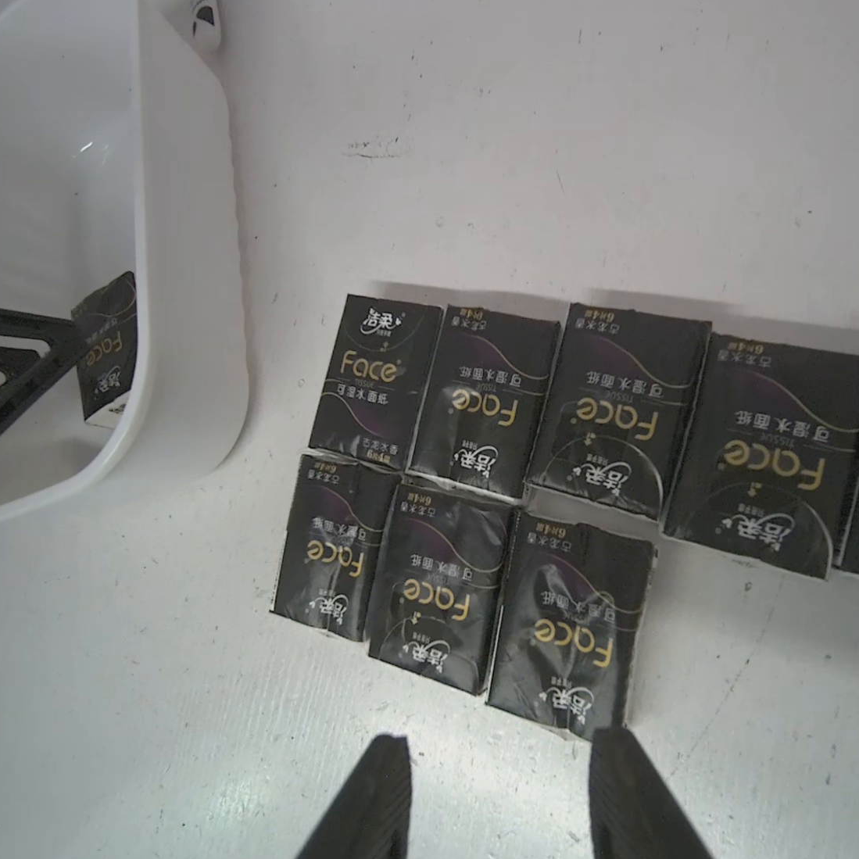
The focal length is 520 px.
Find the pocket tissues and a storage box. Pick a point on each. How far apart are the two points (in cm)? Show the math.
Pocket tissues: pixel (610, 415), depth ≈ 16.8 cm
Storage box: pixel (188, 205), depth ≈ 23.0 cm
Offset across the image ≈ 18.9 cm
Depth offset = 23.0 − 16.8 = 6.2 cm
Total distance = √(offset across the image² + depth offset²) = √(18.9² + 6.2²) = 19.9 cm
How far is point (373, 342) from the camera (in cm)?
20.5
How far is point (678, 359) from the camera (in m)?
0.162
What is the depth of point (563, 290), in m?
0.202
